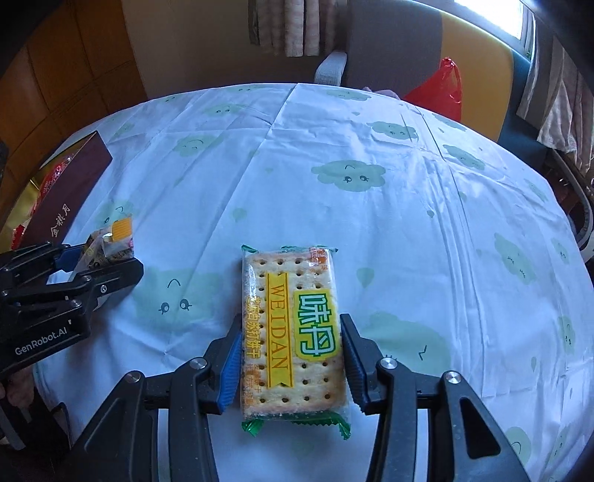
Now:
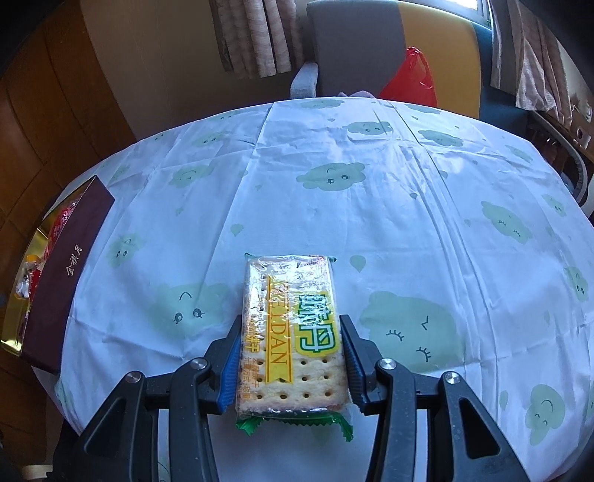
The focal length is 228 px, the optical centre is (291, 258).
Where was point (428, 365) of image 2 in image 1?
hidden
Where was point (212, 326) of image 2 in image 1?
[200, 321]
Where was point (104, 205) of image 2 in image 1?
[101, 164]
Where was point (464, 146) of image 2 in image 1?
[486, 171]
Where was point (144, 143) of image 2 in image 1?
[154, 103]
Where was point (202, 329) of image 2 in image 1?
[189, 324]
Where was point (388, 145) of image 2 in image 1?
[412, 153]
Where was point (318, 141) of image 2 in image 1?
[339, 134]
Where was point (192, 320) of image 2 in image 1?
[179, 311]
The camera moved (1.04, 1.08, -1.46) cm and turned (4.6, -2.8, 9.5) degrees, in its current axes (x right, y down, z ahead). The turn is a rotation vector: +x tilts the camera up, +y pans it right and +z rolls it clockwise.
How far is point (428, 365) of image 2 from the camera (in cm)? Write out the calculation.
In image 1: hidden, so can't triangulate
Depth by eye: about 10.1 cm
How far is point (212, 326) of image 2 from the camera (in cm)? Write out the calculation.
In image 1: (200, 321)
Lens distortion: too large to triangulate
Depth by eye: about 13.8 cm
